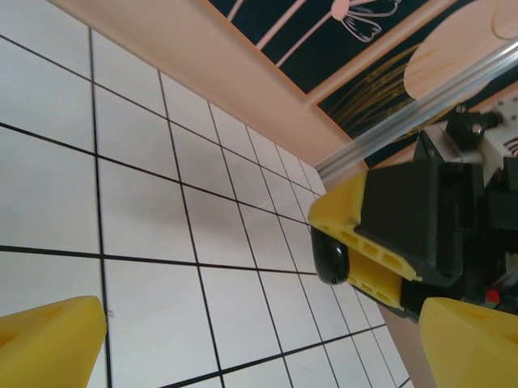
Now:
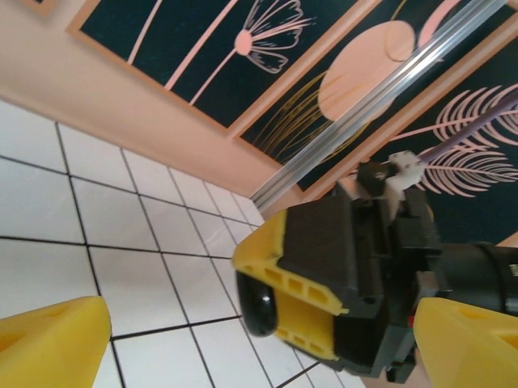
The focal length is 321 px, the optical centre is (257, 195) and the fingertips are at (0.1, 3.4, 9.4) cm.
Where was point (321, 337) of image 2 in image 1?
[389, 290]
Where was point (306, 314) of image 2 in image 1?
[377, 270]
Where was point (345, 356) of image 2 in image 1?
[410, 309]
